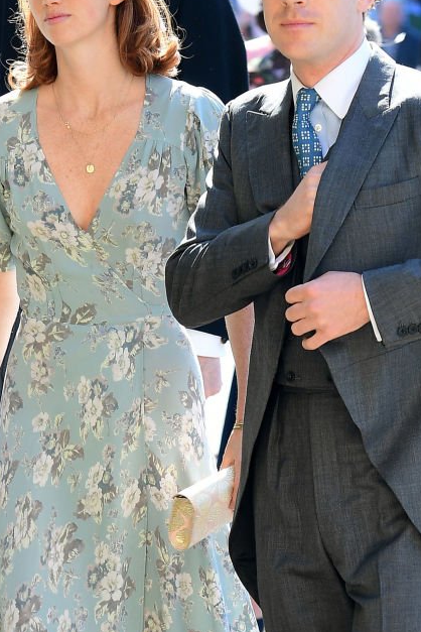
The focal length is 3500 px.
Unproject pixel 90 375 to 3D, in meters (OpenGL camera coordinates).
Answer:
(-0.26, -0.13, -7.59)

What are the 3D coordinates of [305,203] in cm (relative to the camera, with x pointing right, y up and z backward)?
(17, 20, -610)

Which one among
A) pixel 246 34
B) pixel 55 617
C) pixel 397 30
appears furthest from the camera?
pixel 397 30

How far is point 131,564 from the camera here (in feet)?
25.2

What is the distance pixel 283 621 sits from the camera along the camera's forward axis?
260 inches

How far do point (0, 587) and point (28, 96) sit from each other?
1.13 metres

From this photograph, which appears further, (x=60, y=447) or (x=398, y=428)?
(x=60, y=447)

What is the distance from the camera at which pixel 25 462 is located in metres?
7.60

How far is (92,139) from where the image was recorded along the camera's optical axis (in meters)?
7.70

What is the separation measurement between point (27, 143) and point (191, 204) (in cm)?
40

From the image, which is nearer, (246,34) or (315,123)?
(315,123)

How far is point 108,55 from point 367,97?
4.71 feet

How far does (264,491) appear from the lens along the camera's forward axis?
666 cm

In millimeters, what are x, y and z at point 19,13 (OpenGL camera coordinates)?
(-457, 724, -8391)

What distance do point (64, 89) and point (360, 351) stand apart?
1.72m

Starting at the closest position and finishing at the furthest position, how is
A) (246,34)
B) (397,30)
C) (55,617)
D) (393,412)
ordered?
(393,412) → (55,617) → (246,34) → (397,30)

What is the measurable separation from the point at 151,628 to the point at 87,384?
1.92 feet

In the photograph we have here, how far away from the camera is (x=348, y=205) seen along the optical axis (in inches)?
244

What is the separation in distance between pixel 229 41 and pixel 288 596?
266cm

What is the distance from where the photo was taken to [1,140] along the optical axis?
25.6ft

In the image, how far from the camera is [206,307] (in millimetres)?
6447

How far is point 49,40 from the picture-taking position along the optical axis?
25.0 feet

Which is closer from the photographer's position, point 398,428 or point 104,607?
point 398,428
